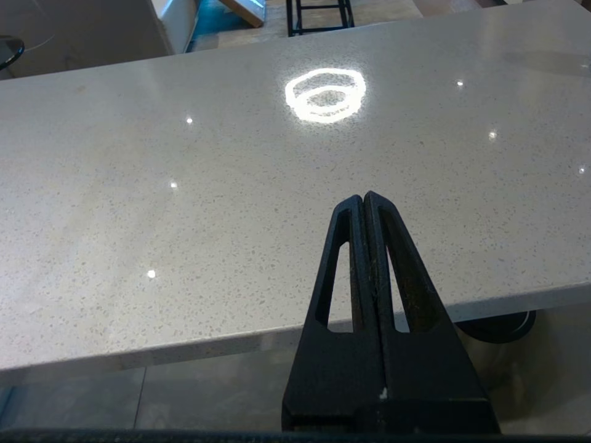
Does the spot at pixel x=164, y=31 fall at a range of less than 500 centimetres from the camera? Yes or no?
Yes.

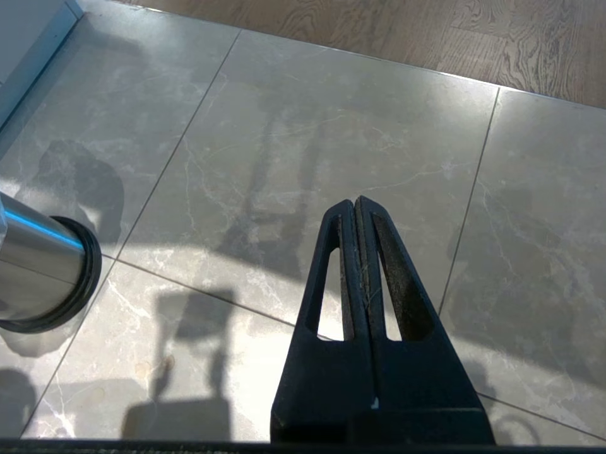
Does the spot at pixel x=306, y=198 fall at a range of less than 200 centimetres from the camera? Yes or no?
Yes.

